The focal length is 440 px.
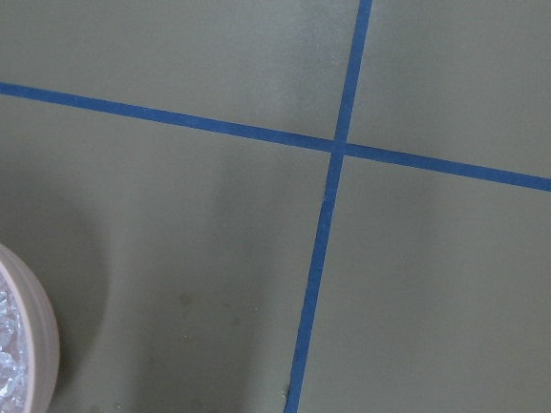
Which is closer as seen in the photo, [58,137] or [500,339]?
[500,339]

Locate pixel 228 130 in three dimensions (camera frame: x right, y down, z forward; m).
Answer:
(-0.038, -0.062, 0.358)

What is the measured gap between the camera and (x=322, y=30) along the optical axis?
1.205 feet

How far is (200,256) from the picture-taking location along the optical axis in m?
0.347

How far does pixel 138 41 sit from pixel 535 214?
13.72 inches

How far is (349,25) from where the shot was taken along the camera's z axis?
0.367 meters

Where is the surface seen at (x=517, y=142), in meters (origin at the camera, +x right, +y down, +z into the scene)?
(0.191, -0.051, 0.353)

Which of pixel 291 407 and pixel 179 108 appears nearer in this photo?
pixel 291 407

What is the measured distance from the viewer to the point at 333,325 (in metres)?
0.339

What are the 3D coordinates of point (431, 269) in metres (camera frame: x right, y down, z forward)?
(0.119, 0.048, 0.343)

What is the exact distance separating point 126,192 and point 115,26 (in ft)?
0.472

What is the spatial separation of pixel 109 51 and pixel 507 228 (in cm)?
35.2

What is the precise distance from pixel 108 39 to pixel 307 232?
23.3cm

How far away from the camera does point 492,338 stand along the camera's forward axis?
0.336m

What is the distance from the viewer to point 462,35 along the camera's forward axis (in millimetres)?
365

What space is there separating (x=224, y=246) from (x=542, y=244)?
0.245 m

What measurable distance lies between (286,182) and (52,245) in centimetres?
19.4

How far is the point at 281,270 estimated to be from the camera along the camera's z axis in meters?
0.344

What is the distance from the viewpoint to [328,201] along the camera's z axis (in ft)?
1.149

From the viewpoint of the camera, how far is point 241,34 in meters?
0.368

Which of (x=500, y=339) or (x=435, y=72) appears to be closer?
(x=500, y=339)
